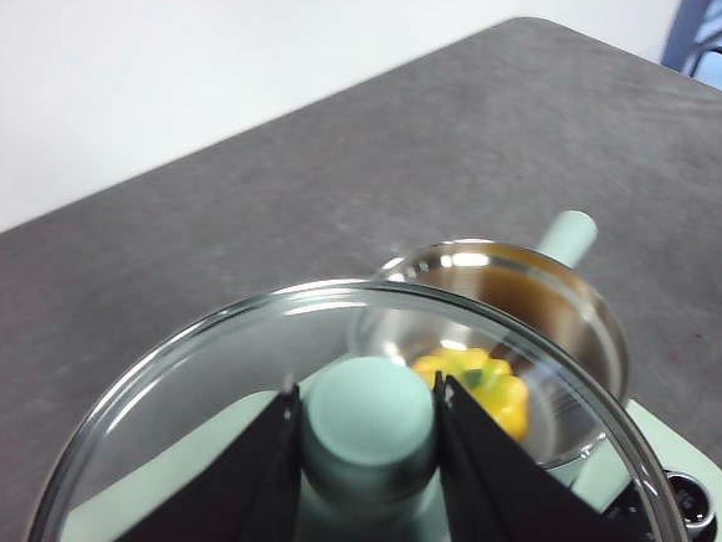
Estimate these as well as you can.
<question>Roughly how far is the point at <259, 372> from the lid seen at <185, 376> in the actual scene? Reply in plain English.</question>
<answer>In the real scene, the point at <259, 372> and the lid seen at <185, 376> are separated by 2.2 cm, point to point.</answer>
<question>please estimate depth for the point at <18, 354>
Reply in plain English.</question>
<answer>Looking through the camera, the point at <18, 354> is about 48.5 cm away.</answer>
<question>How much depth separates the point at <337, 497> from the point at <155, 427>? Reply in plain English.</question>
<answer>The difference in camera distance, the point at <155, 427> minus the point at <337, 497>, is 5.3 cm.</answer>
